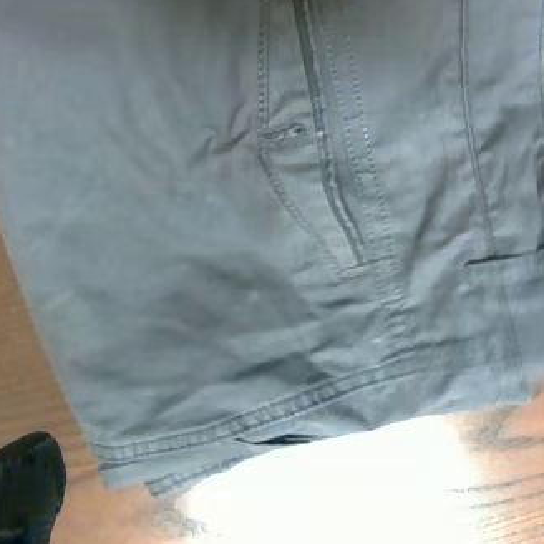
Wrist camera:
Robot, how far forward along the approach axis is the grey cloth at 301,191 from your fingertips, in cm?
19
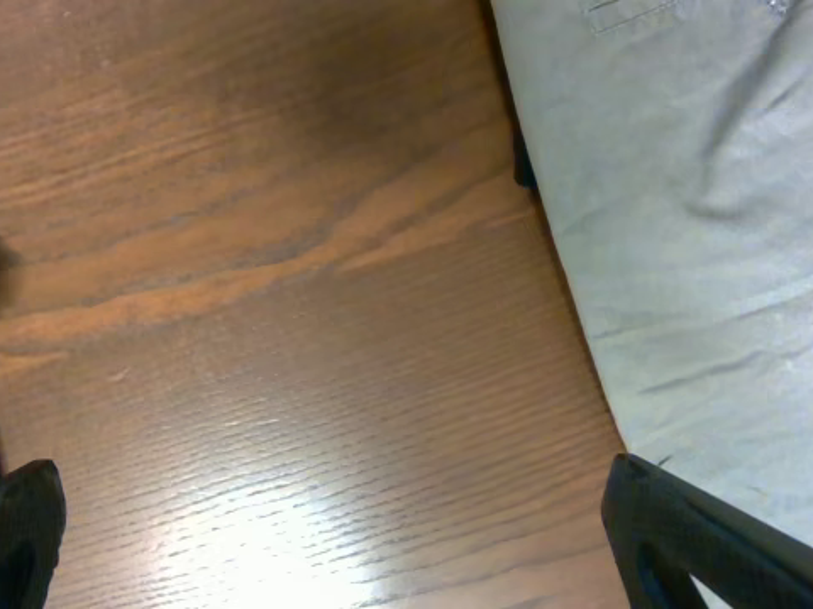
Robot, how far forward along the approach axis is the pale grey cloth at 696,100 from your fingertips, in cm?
17
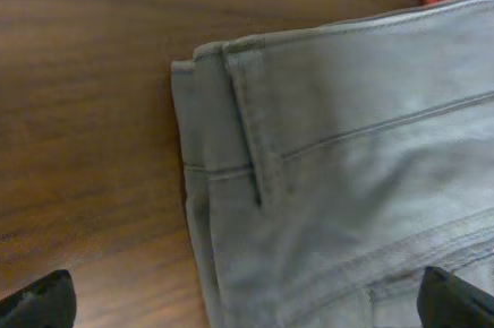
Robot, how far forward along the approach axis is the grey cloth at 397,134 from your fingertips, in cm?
7
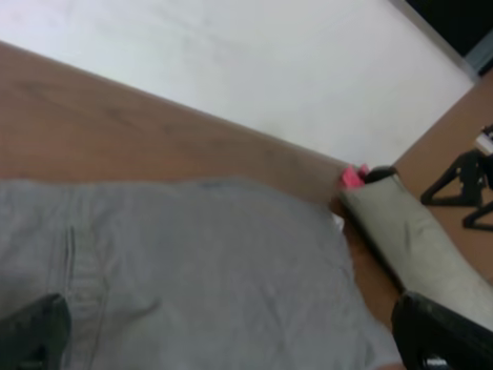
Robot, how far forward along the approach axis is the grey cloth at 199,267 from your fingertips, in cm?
25
